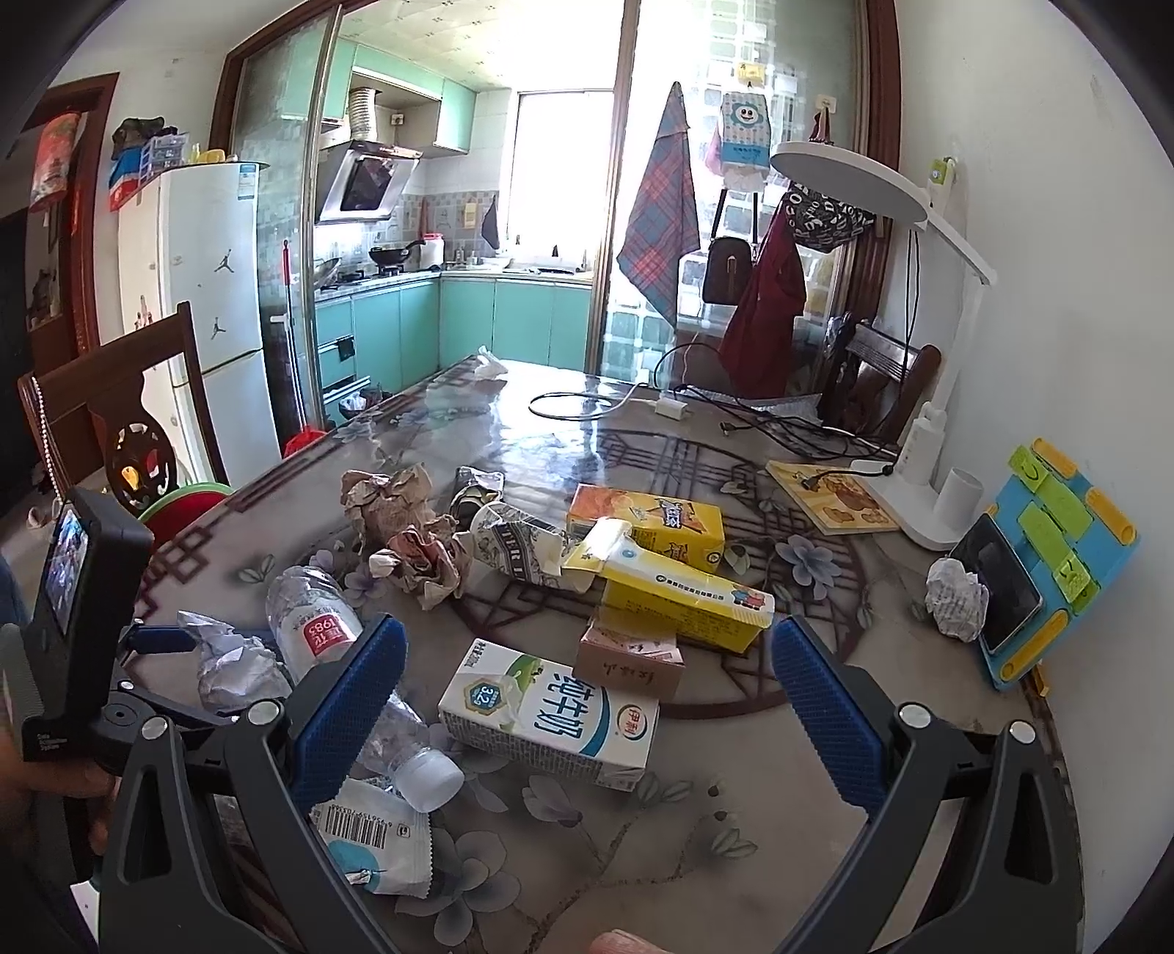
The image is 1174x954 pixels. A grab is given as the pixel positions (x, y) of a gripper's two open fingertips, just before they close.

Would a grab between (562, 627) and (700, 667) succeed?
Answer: Yes

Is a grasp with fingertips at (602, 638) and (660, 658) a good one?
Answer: No

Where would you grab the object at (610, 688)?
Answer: [[574, 618], [690, 666]]

